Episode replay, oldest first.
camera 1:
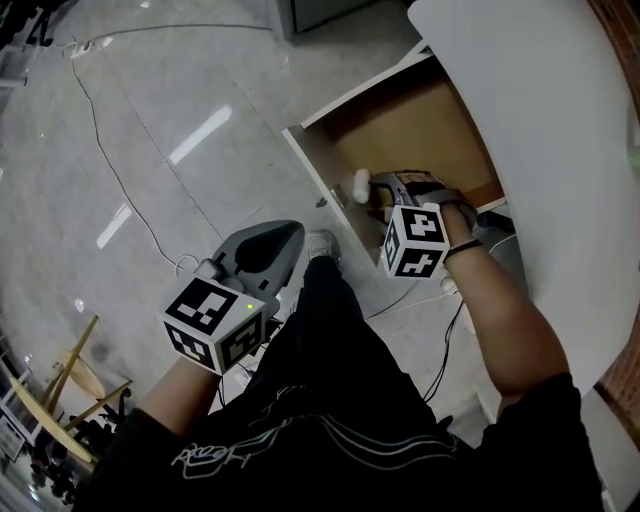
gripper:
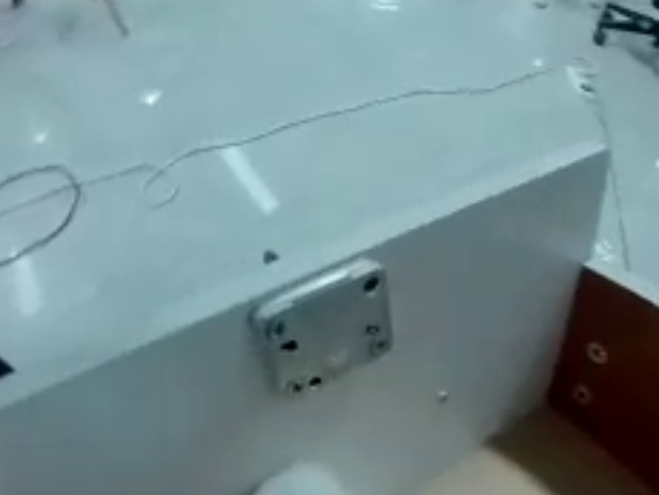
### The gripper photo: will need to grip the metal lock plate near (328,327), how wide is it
~0.044 meters

